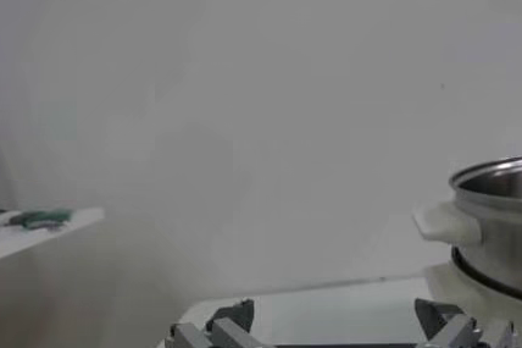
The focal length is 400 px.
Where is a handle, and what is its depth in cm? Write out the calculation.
Pixel: (448, 225)
Opposite edges: (416, 224), (478, 224)
Apparent size = 478 - 416 = 62 px
Physical size ~ 5.2 cm
Depth = focal length * physical size / apparent size = 400 * 5.2 / 62 = 33.5 cm
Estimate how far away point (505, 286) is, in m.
0.29
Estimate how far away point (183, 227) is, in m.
0.74
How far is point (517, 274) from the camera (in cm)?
28.3
